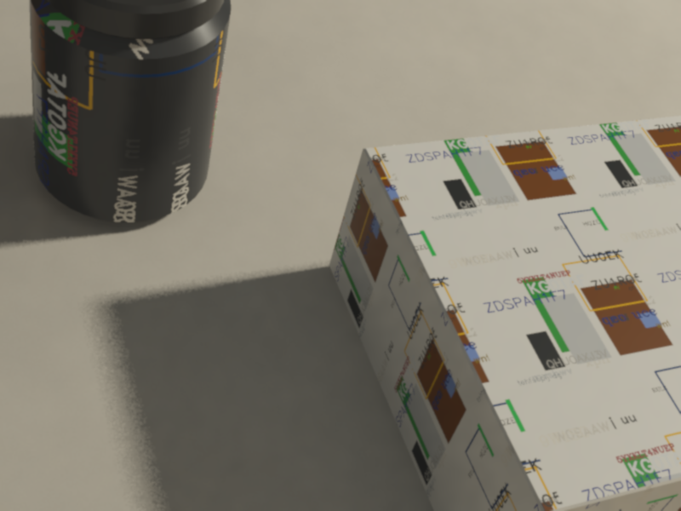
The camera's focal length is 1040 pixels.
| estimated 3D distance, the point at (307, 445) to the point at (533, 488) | 10.7 centimeters |
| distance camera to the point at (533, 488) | 32.3 centimeters |
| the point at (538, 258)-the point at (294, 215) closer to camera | The point at (538, 258) |
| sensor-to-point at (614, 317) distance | 37.7 centimeters |
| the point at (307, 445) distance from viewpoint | 40.2 centimeters |
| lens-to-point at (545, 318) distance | 37.0 centimeters |
